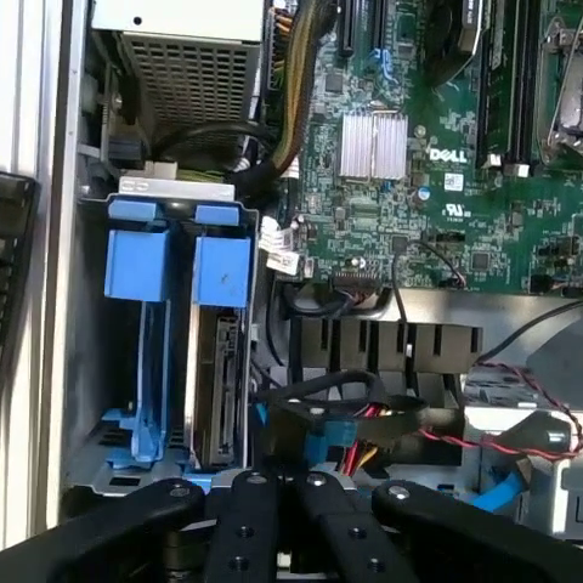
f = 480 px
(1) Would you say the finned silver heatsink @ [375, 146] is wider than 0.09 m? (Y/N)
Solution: N
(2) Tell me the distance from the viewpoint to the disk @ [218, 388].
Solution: 0.195 m
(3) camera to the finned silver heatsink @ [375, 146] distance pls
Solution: 0.319 m
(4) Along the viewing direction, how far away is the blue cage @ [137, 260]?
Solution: 0.185 m
